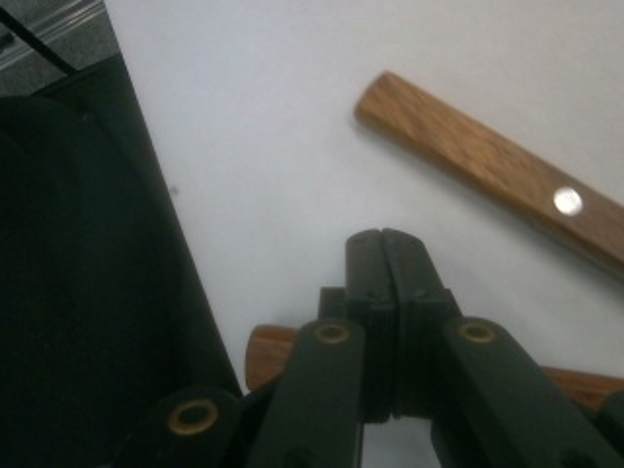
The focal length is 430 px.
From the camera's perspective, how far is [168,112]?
145 millimetres

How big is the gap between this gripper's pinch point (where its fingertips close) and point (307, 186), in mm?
31

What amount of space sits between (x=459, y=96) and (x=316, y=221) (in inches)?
2.21

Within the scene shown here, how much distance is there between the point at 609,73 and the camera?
0.114m

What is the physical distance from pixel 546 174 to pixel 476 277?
31 mm

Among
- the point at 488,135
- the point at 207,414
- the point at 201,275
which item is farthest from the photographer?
the point at 201,275

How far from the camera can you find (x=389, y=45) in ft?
0.437

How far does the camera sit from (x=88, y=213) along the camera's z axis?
0.170 meters

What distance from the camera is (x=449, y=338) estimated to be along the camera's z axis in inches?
2.57

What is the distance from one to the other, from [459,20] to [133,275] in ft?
0.461

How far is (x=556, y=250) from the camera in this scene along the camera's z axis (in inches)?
4.07

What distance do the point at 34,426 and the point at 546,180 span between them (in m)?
0.161

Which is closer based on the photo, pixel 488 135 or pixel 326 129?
pixel 488 135

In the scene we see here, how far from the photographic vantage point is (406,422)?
0.096 metres

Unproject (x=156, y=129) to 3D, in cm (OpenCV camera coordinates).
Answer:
(-5.1, -3.5, 14.5)

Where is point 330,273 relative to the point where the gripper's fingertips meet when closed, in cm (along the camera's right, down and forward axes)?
(-1.2, 0.4, 0.5)

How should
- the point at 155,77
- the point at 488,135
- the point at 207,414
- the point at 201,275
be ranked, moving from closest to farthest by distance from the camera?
the point at 207,414 → the point at 488,135 → the point at 201,275 → the point at 155,77

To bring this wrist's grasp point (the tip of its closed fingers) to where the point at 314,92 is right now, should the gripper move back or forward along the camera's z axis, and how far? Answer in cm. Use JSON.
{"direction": "forward", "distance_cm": 2.3}

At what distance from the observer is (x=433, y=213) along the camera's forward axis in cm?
11.4

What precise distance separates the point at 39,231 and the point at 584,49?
19.1cm

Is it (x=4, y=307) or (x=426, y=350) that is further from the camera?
(x=4, y=307)

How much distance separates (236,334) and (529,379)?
80 millimetres

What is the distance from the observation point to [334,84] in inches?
5.26

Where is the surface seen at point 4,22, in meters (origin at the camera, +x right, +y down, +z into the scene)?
(-0.807, -0.559, 1.175)

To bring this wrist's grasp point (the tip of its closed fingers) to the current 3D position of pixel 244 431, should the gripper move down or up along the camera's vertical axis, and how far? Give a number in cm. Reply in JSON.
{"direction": "down", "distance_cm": 2.0}

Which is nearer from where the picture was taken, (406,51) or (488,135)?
(488,135)

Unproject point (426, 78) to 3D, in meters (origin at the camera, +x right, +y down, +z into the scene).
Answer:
(0.035, -0.047, 0.127)
